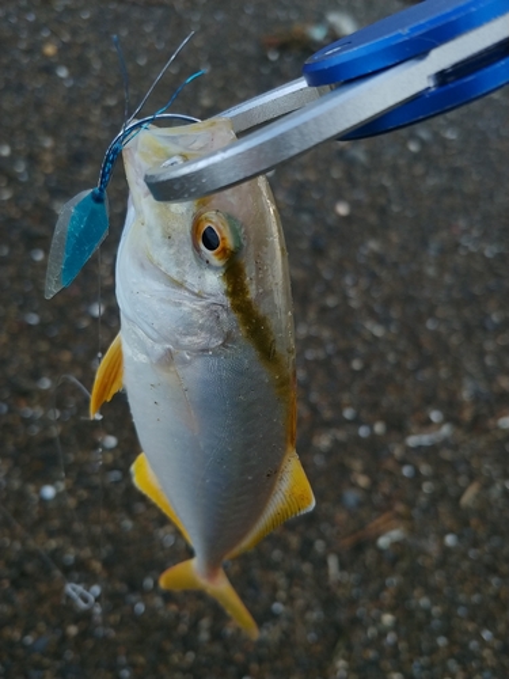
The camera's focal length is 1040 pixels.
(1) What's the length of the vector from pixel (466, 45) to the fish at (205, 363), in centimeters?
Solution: 12.5 centimeters or so.
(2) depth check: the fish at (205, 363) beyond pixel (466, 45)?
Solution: Yes
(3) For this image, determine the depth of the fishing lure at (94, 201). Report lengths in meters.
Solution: The fishing lure at (94, 201) sits about 0.302 meters away.
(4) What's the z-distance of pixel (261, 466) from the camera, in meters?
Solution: Maybe 0.341 meters.
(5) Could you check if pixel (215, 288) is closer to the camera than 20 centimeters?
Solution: No
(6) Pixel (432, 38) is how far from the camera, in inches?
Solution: The camera is 9.9 inches from pixel (432, 38).
